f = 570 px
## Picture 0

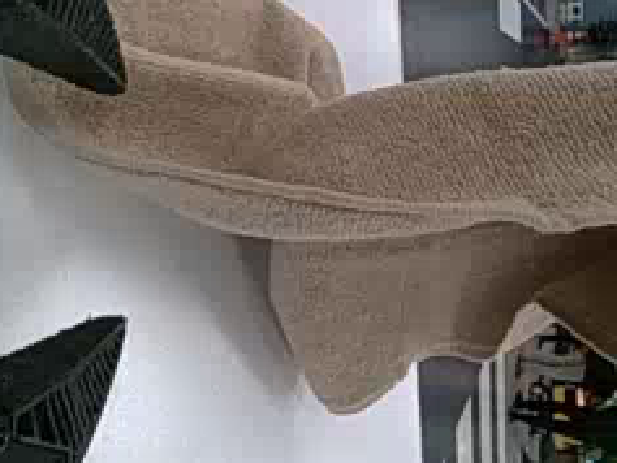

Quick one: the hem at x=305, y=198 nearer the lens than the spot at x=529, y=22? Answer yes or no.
yes
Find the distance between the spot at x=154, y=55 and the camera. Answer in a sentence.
I'd estimate 8.4in.
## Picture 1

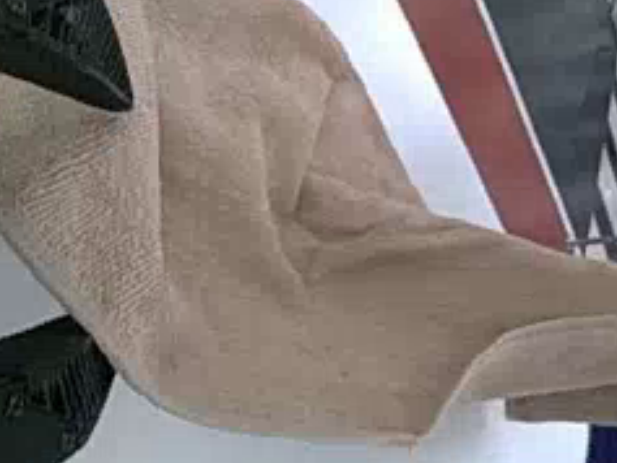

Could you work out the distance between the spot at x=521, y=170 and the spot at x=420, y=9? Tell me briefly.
About 44.8in apart.
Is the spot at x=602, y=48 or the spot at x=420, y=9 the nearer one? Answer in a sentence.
It looks like the spot at x=420, y=9 is nearer.
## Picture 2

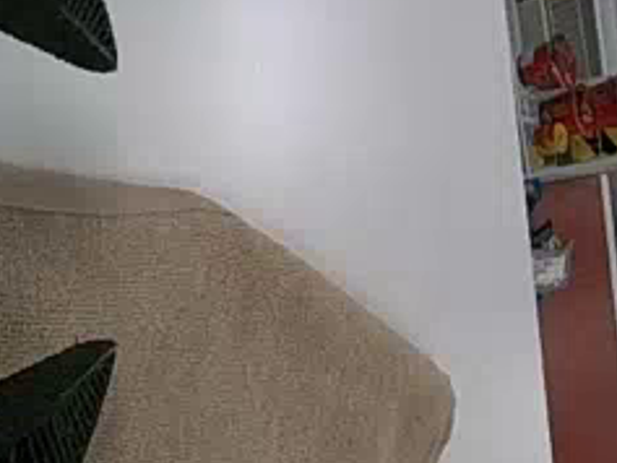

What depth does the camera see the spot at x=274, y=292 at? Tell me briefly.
Estimated at 11.4in.
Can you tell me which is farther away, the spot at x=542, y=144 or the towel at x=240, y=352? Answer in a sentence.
The spot at x=542, y=144, it's more distant.
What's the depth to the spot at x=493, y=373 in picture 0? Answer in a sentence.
The depth is 223.6in.
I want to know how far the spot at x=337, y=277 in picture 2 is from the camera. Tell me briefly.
Looks like 12.6in.
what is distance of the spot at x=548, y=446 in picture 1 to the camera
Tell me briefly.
Approximately 25.5in.
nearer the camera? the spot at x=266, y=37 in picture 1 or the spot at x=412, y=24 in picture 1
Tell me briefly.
the spot at x=266, y=37 in picture 1
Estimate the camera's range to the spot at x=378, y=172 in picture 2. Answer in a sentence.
The camera is 13.8in from the spot at x=378, y=172 in picture 2.
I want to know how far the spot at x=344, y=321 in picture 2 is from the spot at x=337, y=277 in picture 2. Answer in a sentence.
They're about 1.0in apart.
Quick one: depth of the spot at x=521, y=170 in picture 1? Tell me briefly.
118.2in from the camera.
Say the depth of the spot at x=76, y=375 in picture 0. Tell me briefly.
6.1in or so.
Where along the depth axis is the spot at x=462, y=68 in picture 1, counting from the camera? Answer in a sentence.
That's 101.5in.
